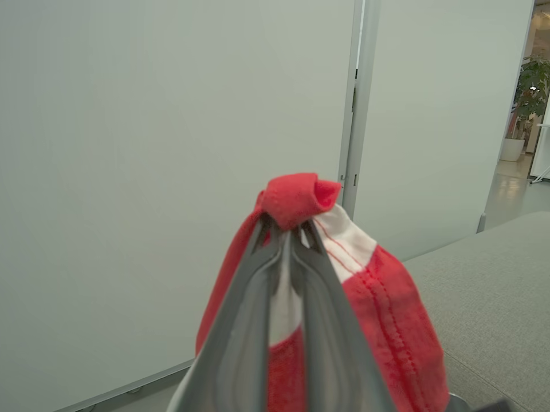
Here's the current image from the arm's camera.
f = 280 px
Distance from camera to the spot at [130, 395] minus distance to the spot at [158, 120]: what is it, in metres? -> 0.178 m
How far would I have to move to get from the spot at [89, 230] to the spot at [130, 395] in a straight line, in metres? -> 0.449 m
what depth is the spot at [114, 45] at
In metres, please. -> 0.418 m
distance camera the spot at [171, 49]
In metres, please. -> 0.462 m
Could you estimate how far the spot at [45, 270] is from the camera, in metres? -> 0.474 m
